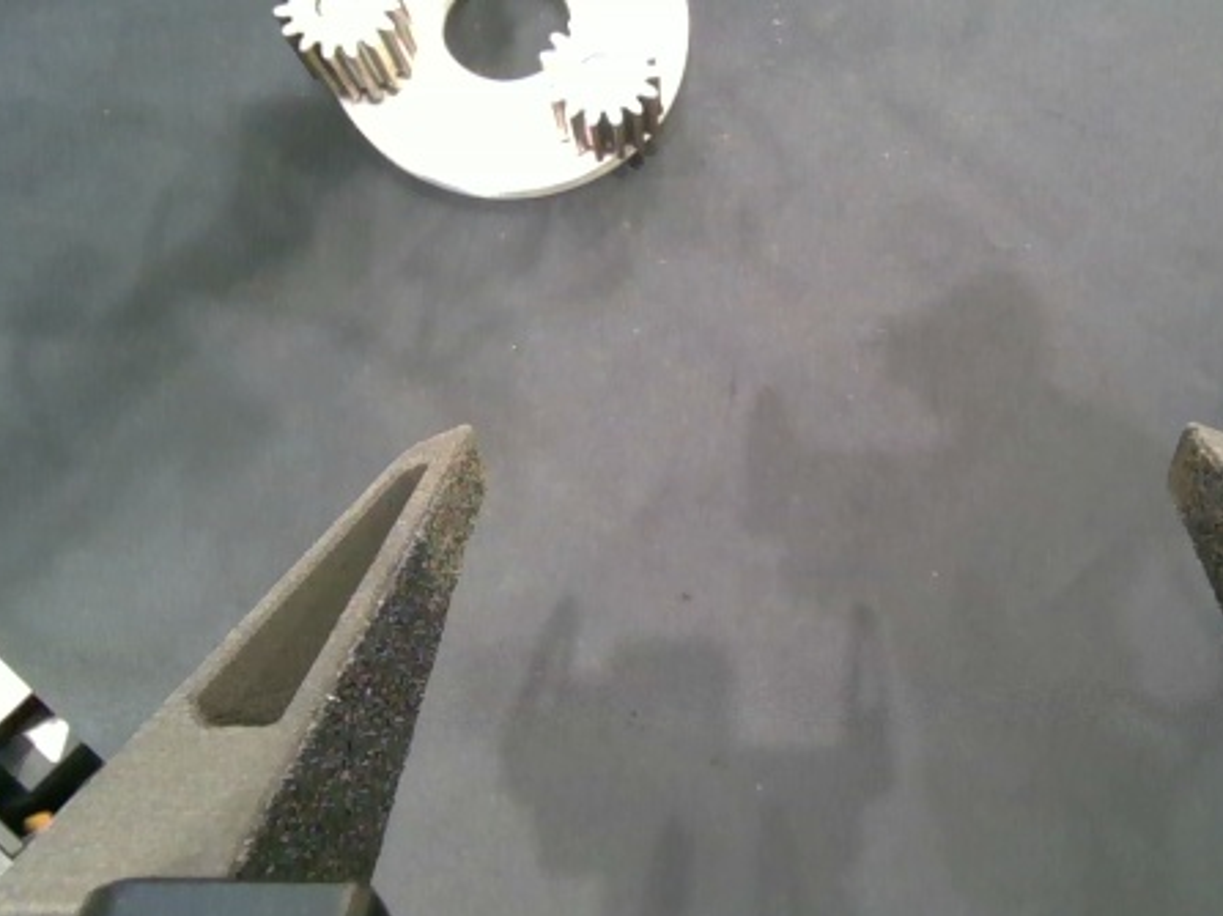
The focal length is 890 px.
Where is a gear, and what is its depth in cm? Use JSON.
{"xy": [344, 45], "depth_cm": 31.5}
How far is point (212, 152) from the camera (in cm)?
33.1
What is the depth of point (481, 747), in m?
0.306
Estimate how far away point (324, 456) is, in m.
0.317
